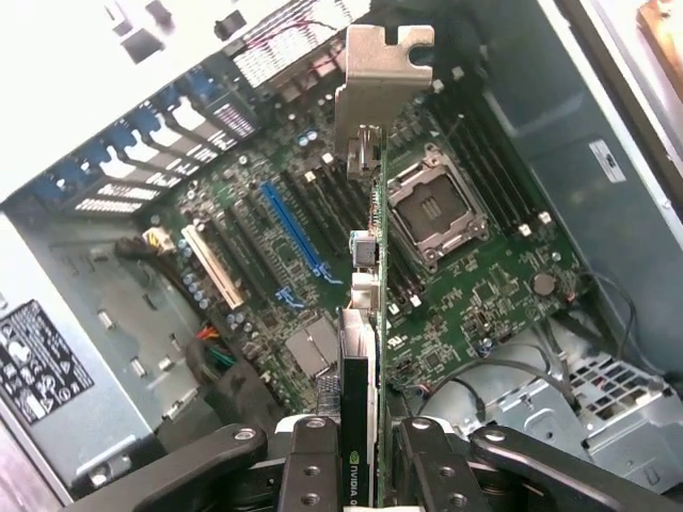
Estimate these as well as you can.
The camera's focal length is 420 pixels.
1. Find the real distance, not the image one, between the silver bracket at pixel column 384, row 76 and the motherboard at pixel column 480, row 288.
(1) 309 millimeters
(2) 184 millimeters
1
2. Please identify which of the silver bracket at pixel column 384, row 76 and the empty processor socket at pixel column 438, row 208 is nearest the camera.
(1) the silver bracket
(2) the empty processor socket
1
3. Looking at this photo, what's the depth of the motherboard at pixel column 480, row 288?
(1) 206 millimeters
(2) 733 millimeters
(3) 388 millimeters
(4) 109 millimeters
3
4. Give the range difference of point column 237, row 281 relative to point column 526, row 105.
(1) 6 millimeters
(2) 14 millimeters
(3) 30 millimeters
(4) 64 millimeters
4
5. Which one is farther, camera-wise: point column 157, row 476 or point column 120, row 46?
(1) point column 120, row 46
(2) point column 157, row 476
1
6. For the log: distance between point column 120, row 46 and the empty processor socket at pixel column 438, row 208?
(1) 1431 millimeters
(2) 861 millimeters
(3) 312 millimeters
(4) 518 millimeters
3
7. the depth at point column 386, row 115?
(1) 91 millimeters
(2) 62 millimeters
(3) 133 millimeters
(4) 43 millimeters
3
